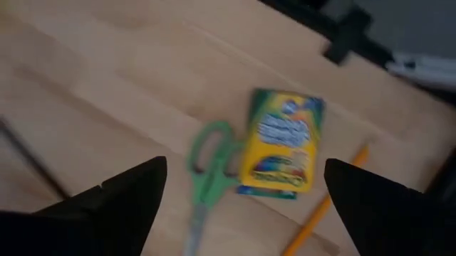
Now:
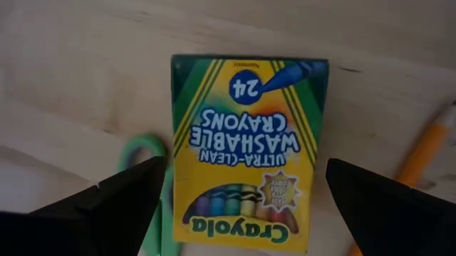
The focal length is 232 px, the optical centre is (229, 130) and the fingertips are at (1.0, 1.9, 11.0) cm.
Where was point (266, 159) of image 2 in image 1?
[294, 143]
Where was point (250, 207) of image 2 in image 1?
[284, 167]
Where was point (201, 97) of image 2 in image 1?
[266, 109]
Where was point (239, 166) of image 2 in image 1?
[281, 145]
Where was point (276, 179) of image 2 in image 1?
[298, 153]
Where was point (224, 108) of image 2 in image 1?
[277, 115]
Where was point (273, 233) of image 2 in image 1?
[295, 182]
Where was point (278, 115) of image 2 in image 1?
[302, 123]
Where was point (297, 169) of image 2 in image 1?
[308, 149]
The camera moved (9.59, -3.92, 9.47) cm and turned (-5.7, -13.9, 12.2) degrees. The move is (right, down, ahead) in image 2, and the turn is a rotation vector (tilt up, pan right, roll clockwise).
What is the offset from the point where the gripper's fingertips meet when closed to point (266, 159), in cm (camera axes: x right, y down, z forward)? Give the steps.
In image 1: (294, 143)
Lens distortion: small
Corrected for the turn = (294, 143) rotated by (5.7, 13.9, -12.2) degrees = (359, 98)
Shift in x = 359 − 266 = 93 px
Pixels from centre = 359 − 229 = 130 px
Depth = (focal length × move right − pixels from centre × move ahead) / shift = (232 × 9.59 − 130 × 9.47) / 93 = (2224.88 − 1231.1) / 93 = 993.78 / 93 = 10.7 cm
Right of the camera = (x − centre x) × depth / focal length = (266 − 229) × 10.7 / 232 = 1.7 cm
Down from the camera = (y − centre y) × depth / focal length = (159 − 130) × 10.7 / 232 = 1.3 cm
From the fingertips = (right, down, depth) − fingertips = (1.7, 1.3, 10.7) − (1.0, 1.9, 11.0) = (0.7, -0.6, -0.3) cm
Is that point where the fingertips would close? yes
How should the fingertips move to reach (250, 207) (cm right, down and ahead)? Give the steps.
In image 1: (284, 167)
Lens distortion: small
Corrected for the turn = (284, 167) rotated by (5.7, 13.9, -12.2) degrees = (352, 126)
Shift in x = 352 − 250 = 102 px
Pixels from centre = 352 − 229 = 123 px
Depth = (focal length × move right − pixels from centre × move ahead) / shift = (232 × 9.59 − 123 × 9.47) / 102 = (2224.88 − 1164.81) / 102 = 1060.07 / 102 = 10.4 cm
Right of the camera = (x − centre x) × depth / focal length = (250 − 229) × 10.4 / 232 = 0.9 cm
Down from the camera = (y − centre y) × depth / focal length = (207 − 130) × 10.4 / 232 = 3.5 cm
From the fingertips = (right, down, depth) − fingertips = (0.9, 3.5, 10.4) − (1.0, 1.9, 11.0) = (-0.1, 1.6, -0.6) cm
Is that point where the fingertips would close? maybe
